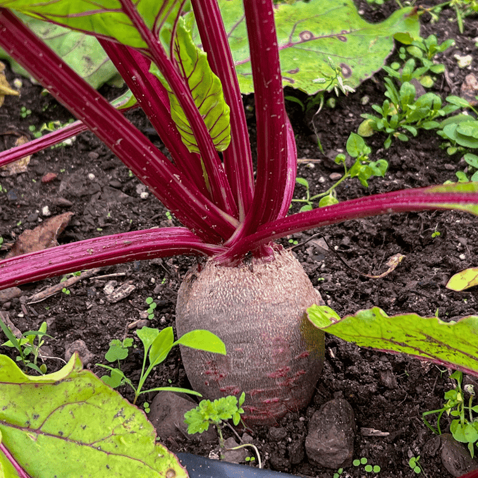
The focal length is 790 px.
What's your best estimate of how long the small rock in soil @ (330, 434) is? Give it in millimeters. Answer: Maybe 34 millimeters.
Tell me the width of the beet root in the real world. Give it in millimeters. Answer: About 72 millimeters across.
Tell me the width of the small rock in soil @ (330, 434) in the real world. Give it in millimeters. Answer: I'd estimate 22 millimeters.
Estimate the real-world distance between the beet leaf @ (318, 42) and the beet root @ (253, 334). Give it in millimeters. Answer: Close to 223 millimeters.
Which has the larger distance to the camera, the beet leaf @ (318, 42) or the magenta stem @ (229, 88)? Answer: The beet leaf, it's more distant.
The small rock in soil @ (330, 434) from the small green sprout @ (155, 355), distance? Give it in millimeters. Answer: The distance is about 93 millimeters.
